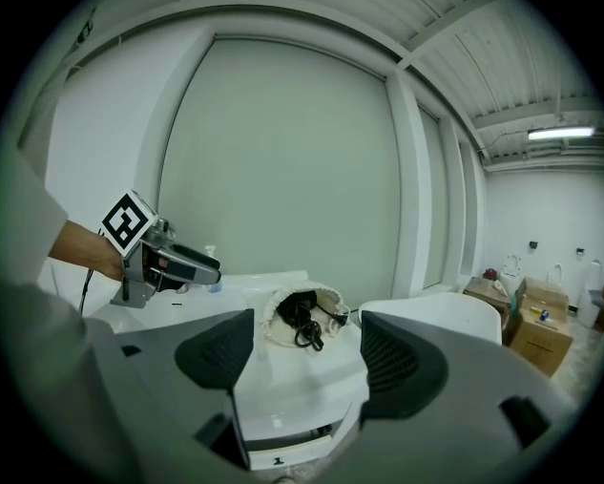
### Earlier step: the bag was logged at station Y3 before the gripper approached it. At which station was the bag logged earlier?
Station Y3

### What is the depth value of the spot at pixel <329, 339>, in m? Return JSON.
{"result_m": 0.298}

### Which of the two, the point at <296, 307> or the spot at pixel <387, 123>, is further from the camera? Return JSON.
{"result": "spot at pixel <387, 123>"}

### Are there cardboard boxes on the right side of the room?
Yes, there are cardboard boxes on the right side.

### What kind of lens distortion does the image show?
Strong fisheye distortion with dark corners

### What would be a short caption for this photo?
Gripper facing an open cloth bag in a white room

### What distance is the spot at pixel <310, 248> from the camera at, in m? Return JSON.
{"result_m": 0.787}

